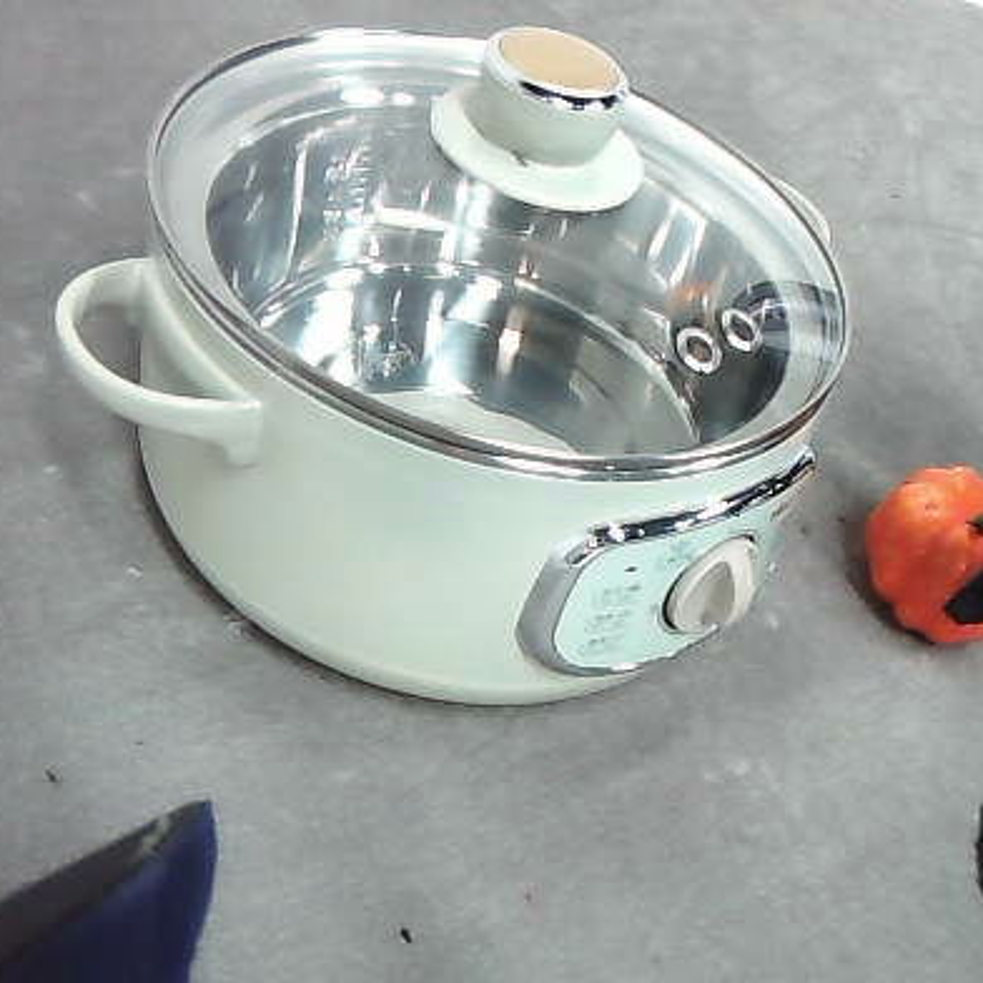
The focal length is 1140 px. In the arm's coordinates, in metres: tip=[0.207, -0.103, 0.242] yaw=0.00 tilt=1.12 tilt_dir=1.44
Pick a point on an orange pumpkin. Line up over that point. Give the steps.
Orange pumpkin: pixel (949, 520)
Going straight down, the gripper lands: below the picture
Error right in the picture ≈ 0.197 m
Error up in the picture ≈ 0.281 m
Picture right, in the arm's axes = (cos(yaw), sin(yaw)) = (cos(0.00), sin(0.00)) = (1.000, 0.000)
Picture up, in the arm's axes = (-sin(yaw), cos(yaw)) = (0.000, 1.000)
Move = error right · picture right + error up · picture up = 0.197 · (1.000, 0.000) + 0.281 · (0.000, 1.000) = (0.197, 0.281) m
Goal = tip + move = (0.207, -0.103) + (0.197, 0.281) = (0.404, 0.178) m
Length of the move = √(0.197² + 0.281²) = 0.343 m
Lined up before the move (within 0.02 m)? 0.343 ≥ 0.02, so no
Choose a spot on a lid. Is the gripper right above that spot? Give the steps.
Lid: pixel (580, 314)
Going straight down, the gripper lands: below the picture
Error right in the picture ≈ 0.034 m
Error up in the picture ≈ 0.362 m
Picture right, in the arm's axes = (cos(yaw), sin(yaw)) = (cos(0.00), sin(0.00)) = (1.000, 0.000)
Picture up, in the arm's axes = (-sin(yaw), cos(yaw)) = (0.000, 1.000)
Move = error right · picture right + error up · picture up = 0.034 · (1.000, 0.000) + 0.362 · (0.000, 1.000) = (0.034, 0.362) m
Goal = tip + move = (0.207, -0.103) + (0.034, 0.362) = (0.241, 0.259) m
Length of the move = √(0.034² + 0.362²) = 0.364 m
Lined up (within 0.02 m)? 0.364 ≥ 0.02, so no
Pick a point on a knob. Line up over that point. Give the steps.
Knob: pixel (715, 590)
Going straight down, the gripper lands: below the picture
Error right in the picture ≈ 0.077 m
Error up in the picture ≈ 0.188 m
Picture right, in the arm's axes = (cos(yaw), sin(yaw)) = (cos(0.00), sin(0.00)) = (1.000, 0.000)
Picture up, in the arm's axes = (-sin(yaw), cos(yaw)) = (0.000, 1.000)
Move = error right · picture right + error up · picture up = 0.077 · (1.000, 0.000) + 0.188 · (0.000, 1.000) = (0.077, 0.188) m
Goal = tip + move = (0.207, -0.103) + (0.077, 0.188) = (0.284, 0.085) m
Length of the move = √(0.077² + 0.188²) = 0.203 m
Lined up before the move (within 0.02 m)? 0.203 ≥ 0.02, so no
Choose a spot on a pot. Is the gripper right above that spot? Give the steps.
Pot: pixel (492, 339)
Going straight down, the gripper lands: below the picture
Error right in the picture ≈ -0.001 m
Error up in the picture ≈ 0.359 m
Picture right, in the arm's axes = (cos(yaw), sin(yaw)) = (cos(0.00), sin(0.00)) = (1.000, 0.000)
Picture up, in the arm's axes = (-sin(yaw), cos(yaw)) = (0.000, 1.000)
Move = error right · picture right + error up · picture up = -0.001 · (1.000, 0.000) + 0.359 · (0.000, 1.000) = (-0.001, 0.359) m
Goal = tip + move = (0.207, -0.103) + (-0.001, 0.359) = (0.206, 0.256) m
Length of the move = √((-0.001)² + 0.359²) = 0.359 m
Lined up (within 0.02 m)? 0.359 ≥ 0.02, so no
